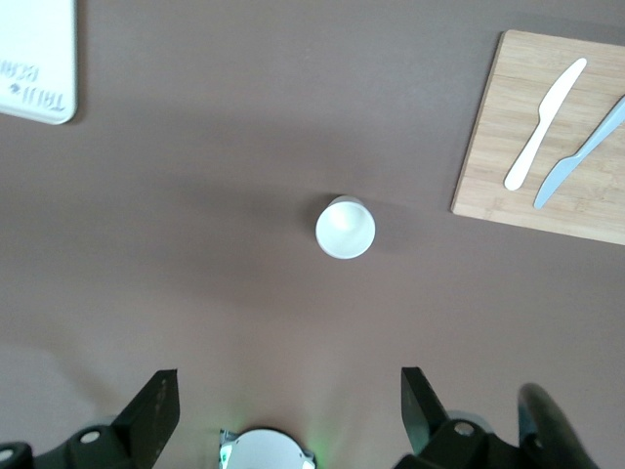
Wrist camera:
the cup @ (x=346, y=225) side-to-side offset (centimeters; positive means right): 6
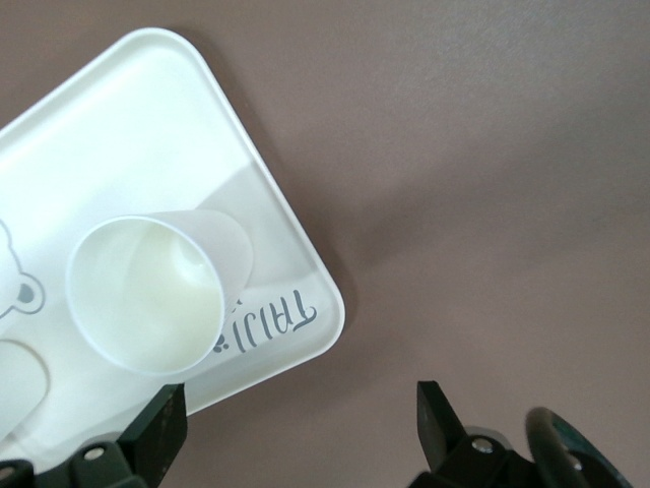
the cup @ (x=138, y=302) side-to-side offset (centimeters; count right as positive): -10
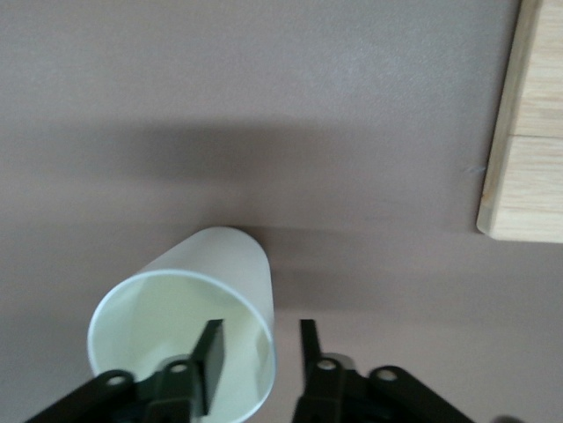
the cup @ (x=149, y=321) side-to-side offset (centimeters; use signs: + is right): -6
